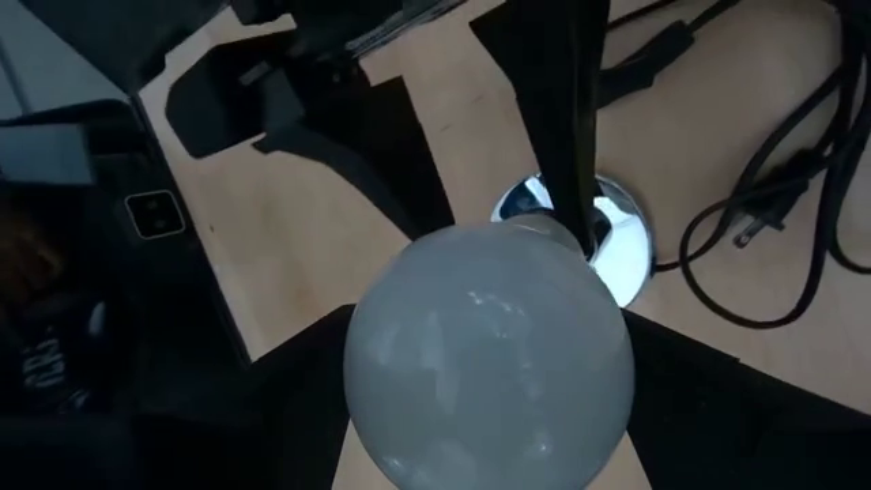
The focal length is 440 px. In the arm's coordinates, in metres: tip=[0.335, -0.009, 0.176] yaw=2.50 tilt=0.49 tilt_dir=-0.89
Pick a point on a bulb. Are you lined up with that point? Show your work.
Bulb: pixel (491, 376)
Going straight down, the gripper lands at: (480, 322)
Offset right in the image ≈ 0.014 m
Offset up in the image ≈ 0.004 m
Image right, in the arm's axes = (cos(yaw), sin(yaw)) = (cos(2.50), sin(2.50)) = (-0.801, 0.598)
Image up, in the arm's axes = (-sin(yaw), cos(yaw)) = (-0.598, -0.801)
Move = offset right * image right + offset up * image up = 0.014 * (-0.801, 0.598) + 0.004 * (-0.598, -0.801) = (-0.014, 0.005) m
Target = tip + move = (0.335, -0.009) + (-0.014, 0.005) = (0.321, -0.004) m
Length of the move = sqrt((-0.014)^2 + 0.005^2) = 0.015 m
Lined up (within 0.02 m)? 0.015 < 0.02, so yes
